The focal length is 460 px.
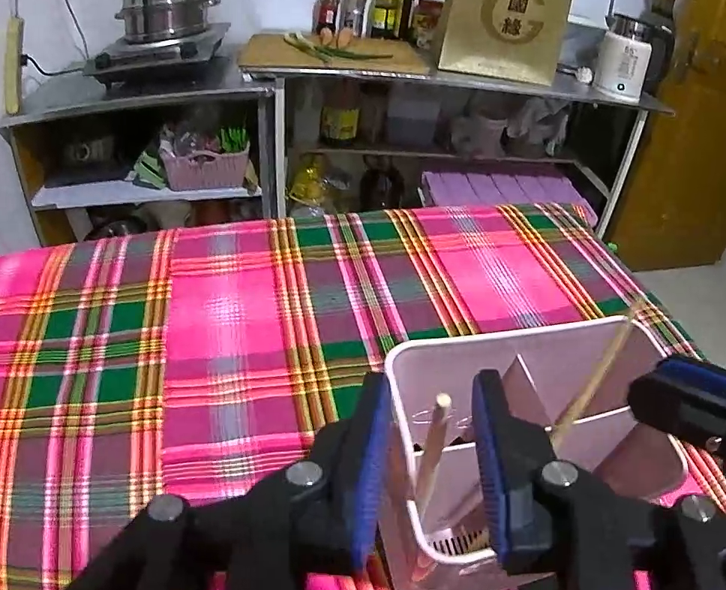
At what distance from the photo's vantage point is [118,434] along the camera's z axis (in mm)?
306

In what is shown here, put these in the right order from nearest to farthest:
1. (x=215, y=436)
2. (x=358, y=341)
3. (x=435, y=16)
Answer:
(x=215, y=436), (x=358, y=341), (x=435, y=16)

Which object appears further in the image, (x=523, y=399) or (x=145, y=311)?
(x=145, y=311)

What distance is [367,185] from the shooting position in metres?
1.54

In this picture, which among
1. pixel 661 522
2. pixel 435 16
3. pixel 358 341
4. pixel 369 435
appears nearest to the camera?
pixel 661 522

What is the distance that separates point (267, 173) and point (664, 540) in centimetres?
112.7

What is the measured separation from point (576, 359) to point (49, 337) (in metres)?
0.44

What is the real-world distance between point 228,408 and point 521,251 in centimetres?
35.8

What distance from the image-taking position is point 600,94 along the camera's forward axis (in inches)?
40.84

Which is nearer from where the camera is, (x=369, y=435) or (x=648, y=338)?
(x=369, y=435)

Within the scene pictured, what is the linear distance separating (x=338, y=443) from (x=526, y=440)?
0.129ft

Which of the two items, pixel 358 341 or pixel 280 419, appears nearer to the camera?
pixel 280 419

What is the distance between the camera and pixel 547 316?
42.7cm

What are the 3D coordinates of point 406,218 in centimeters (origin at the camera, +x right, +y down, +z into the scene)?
(5.0, -9.0, 54.0)

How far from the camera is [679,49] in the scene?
38.91 inches

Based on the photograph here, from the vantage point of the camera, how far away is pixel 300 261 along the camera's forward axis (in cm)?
47.0

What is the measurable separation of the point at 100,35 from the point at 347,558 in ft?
5.30

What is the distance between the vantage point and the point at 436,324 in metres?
0.41

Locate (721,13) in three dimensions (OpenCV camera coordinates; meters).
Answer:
(1.080, -0.870, 0.899)

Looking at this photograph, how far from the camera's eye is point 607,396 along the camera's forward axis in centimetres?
25.0

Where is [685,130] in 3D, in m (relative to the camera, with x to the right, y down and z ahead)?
(1.053, -0.541, 1.181)

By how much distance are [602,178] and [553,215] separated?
0.96m

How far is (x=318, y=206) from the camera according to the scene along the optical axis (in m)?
1.36
